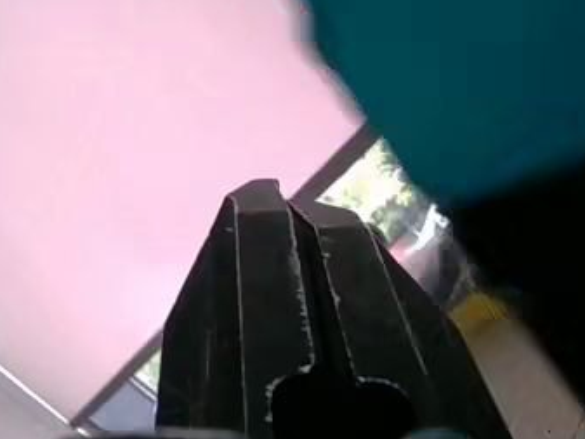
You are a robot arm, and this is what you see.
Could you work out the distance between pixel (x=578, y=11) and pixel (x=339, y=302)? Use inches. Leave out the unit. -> 1.8
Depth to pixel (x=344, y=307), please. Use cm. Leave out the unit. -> 7.8
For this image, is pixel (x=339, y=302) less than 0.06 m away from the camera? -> No.
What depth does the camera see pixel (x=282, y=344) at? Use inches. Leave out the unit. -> 2.6
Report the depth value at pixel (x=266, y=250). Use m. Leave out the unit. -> 0.086
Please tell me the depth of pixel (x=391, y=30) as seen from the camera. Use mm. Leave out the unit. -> 101
